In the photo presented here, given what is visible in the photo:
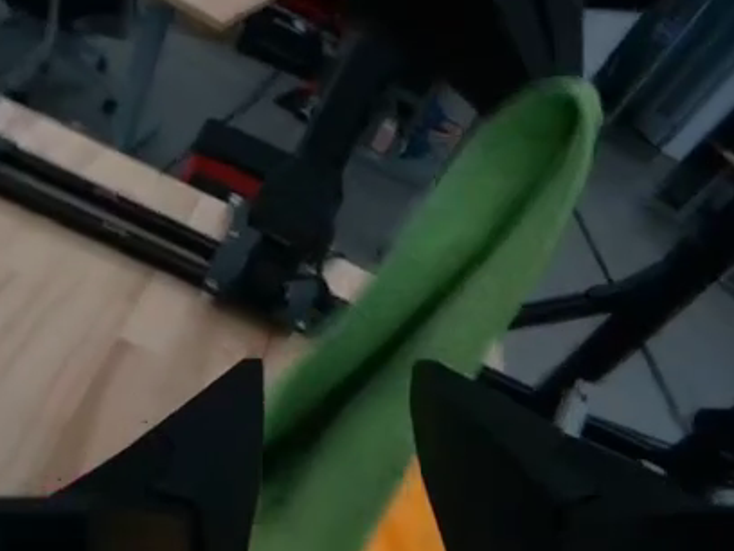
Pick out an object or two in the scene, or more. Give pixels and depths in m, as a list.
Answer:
- cloth [438, 323]: 0.141 m

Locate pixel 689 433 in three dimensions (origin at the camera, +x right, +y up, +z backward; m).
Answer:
(0.414, -0.205, -0.799)

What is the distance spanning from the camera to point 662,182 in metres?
5.168

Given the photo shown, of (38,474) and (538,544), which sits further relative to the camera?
(38,474)

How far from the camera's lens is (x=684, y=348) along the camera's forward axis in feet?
10.834

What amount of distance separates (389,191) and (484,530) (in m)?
3.004

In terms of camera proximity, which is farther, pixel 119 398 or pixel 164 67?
pixel 164 67

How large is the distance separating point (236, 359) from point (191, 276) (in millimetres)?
114

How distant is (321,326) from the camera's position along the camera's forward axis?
0.665 meters

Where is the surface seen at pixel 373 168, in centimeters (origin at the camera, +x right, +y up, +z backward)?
(2.3, 57.1, -316.7)

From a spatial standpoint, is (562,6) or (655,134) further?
(655,134)

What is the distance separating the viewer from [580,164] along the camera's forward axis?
0.141 metres

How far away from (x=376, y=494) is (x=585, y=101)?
104mm

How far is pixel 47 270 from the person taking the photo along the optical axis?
21.17 inches

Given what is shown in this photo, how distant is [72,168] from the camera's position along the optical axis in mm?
668

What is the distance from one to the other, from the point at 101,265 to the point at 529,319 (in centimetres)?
45.2

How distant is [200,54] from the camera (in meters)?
3.255

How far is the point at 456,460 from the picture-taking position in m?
0.088
